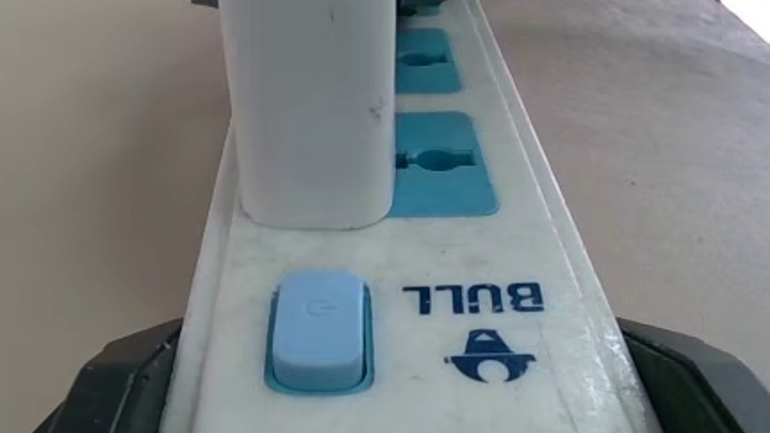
Not the length, the width: how wide is the blue switch located at (319, 319) in inches? Format: JSON Answer: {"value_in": 0.4}
